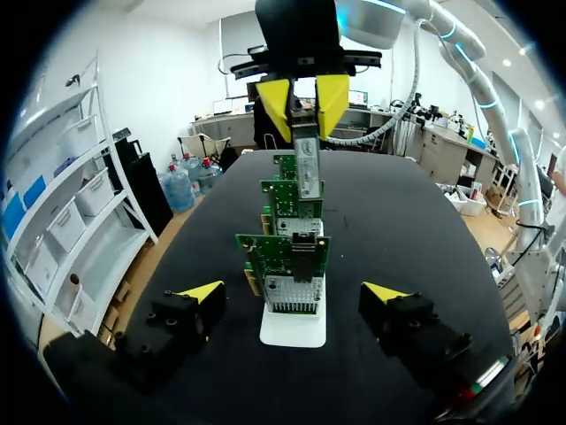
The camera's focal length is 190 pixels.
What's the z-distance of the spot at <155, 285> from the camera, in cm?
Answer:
24.1 cm
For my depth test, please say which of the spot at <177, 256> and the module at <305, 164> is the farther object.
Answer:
The spot at <177, 256>
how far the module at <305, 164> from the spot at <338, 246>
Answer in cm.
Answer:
22.5 cm
